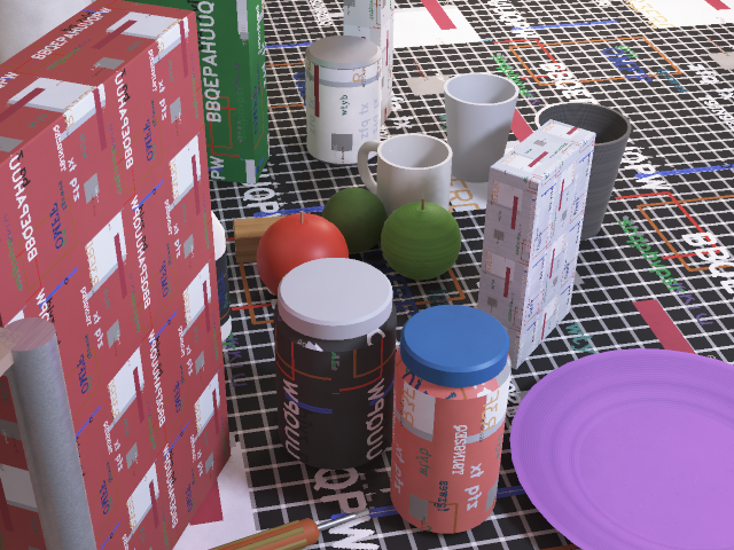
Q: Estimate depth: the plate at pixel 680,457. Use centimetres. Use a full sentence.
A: By my estimate, the plate at pixel 680,457 is 75.1 cm from the camera.
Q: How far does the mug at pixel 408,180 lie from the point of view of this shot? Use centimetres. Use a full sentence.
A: By my estimate, the mug at pixel 408,180 is 93.1 cm from the camera.
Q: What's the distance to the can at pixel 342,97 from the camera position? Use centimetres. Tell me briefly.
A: The depth of the can at pixel 342,97 is 103.8 cm.
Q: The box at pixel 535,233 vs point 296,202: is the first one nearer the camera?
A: Yes.
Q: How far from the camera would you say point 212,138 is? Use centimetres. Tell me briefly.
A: Along the camera's viewing axis, point 212,138 is 103.2 cm out.
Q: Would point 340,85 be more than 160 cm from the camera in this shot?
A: No.
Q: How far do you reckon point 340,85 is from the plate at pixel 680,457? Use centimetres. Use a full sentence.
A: The straight-line distance between point 340,85 and the plate at pixel 680,457 is 47.9 cm.
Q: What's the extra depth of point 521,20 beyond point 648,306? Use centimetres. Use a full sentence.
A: In this image, point 521,20 is behind point 648,306 by roughly 50.5 cm.
